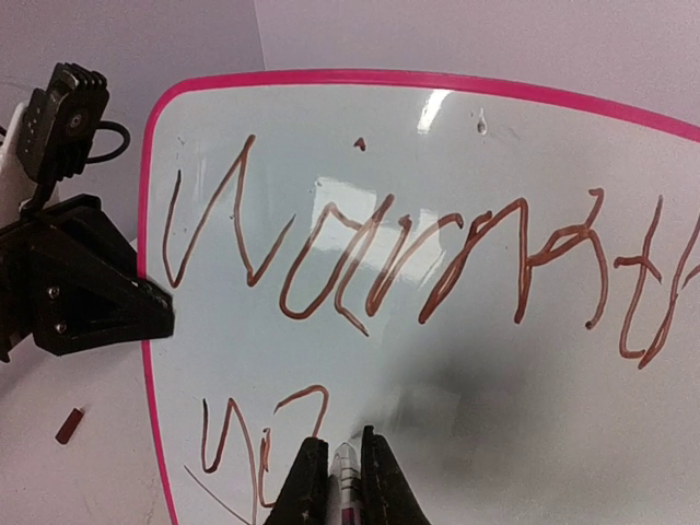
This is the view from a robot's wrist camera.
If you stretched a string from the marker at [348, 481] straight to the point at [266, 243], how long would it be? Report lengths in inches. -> Approx. 3.6 in
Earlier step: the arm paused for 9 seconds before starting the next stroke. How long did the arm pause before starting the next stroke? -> The arm paused for 9 seconds.
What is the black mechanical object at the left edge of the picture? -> A robot gripper
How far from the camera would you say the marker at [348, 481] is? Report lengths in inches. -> Approx. 3.0 in
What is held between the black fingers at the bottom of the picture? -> A marker pen
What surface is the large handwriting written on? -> A whiteboard with a pink border
